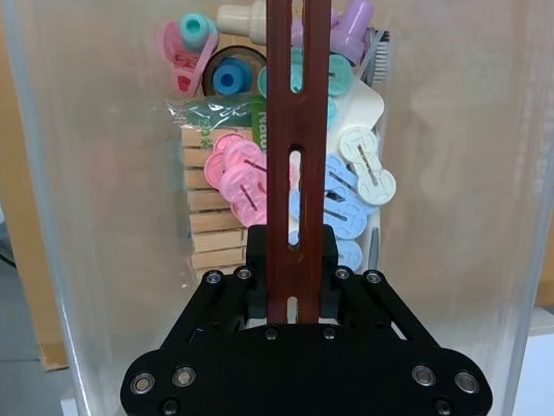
<question>What is the distance between the camera and pixel (198, 367), in millimetres?</question>
<answer>111 mm</answer>
<question>Estimate the distance that separates pixel (27, 237) and pixel (528, 392). I need it in millimetres.</question>
<answer>523 mm</answer>
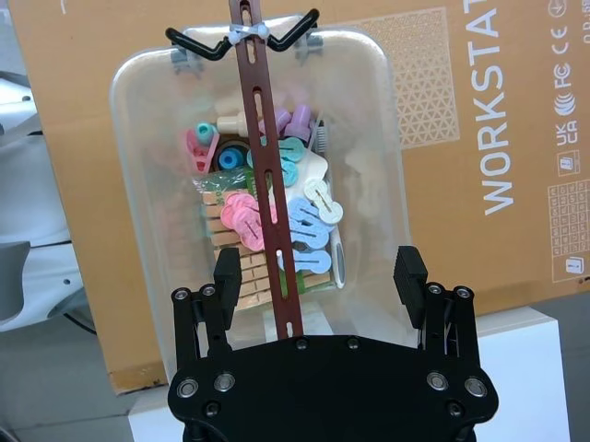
<question>What is the distance between the camera and pixel (158, 63), in millimetres?</question>
<answer>240 mm</answer>
<question>Estimate the distance that separates pixel (253, 248) and pixel (158, 63). I need it in millimetres.</question>
<answer>187 mm</answer>
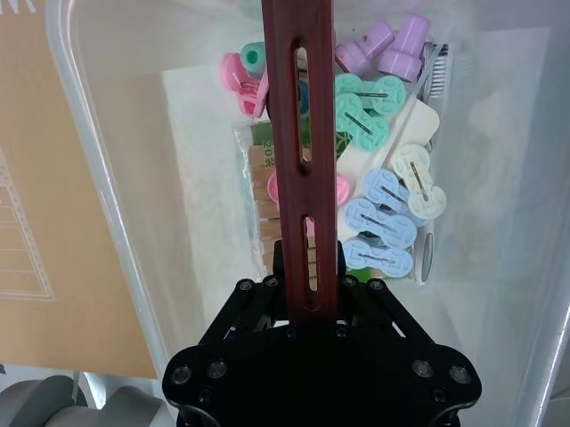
<question>What is the distance between the camera and pixel (34, 181), in millimetres?</question>
<answer>411 mm</answer>
<question>Estimate the distance that separates pixel (181, 389) and pixel (408, 66). I need it in millimetres.</question>
<answer>245 mm</answer>
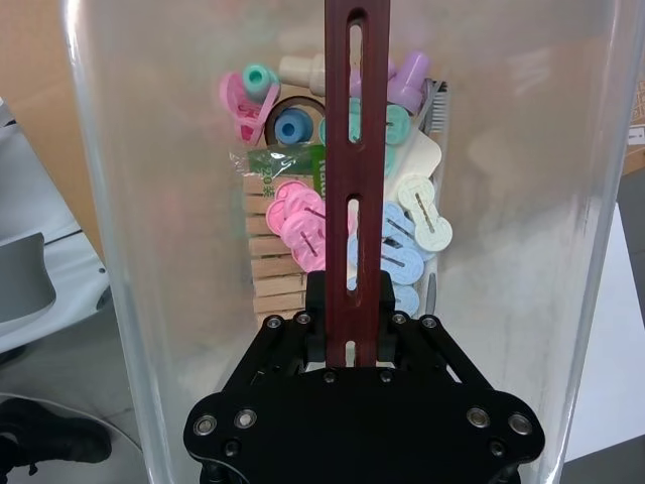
<question>What is the distance between the camera and pixel (60, 341), in millimetres?</question>
<answer>1027 mm</answer>
<question>Estimate the distance that separates pixel (93, 391) and pixel (60, 341). I need it in millimetres.</question>
<answer>166 mm</answer>
